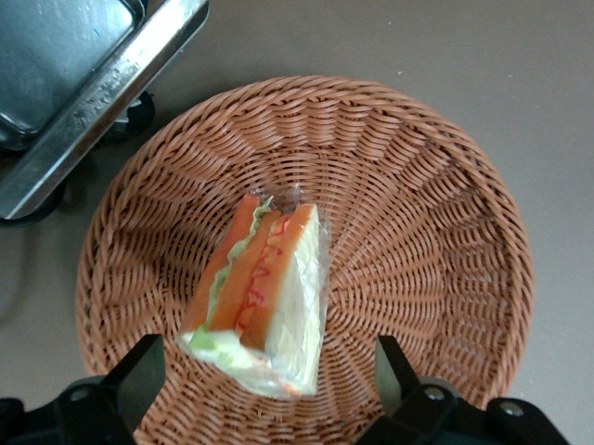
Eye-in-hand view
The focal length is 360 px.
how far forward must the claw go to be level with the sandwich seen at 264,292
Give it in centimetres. 0.6 cm or so.
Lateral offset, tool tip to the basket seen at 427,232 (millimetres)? Something like 109 mm to the right.
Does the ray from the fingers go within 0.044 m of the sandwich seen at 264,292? yes
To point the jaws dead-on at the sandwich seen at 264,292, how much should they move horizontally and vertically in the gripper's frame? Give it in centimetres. Go 0.4 cm to the left and 2.2 cm up.
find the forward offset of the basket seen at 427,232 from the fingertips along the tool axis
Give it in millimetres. Around 112 mm forward.
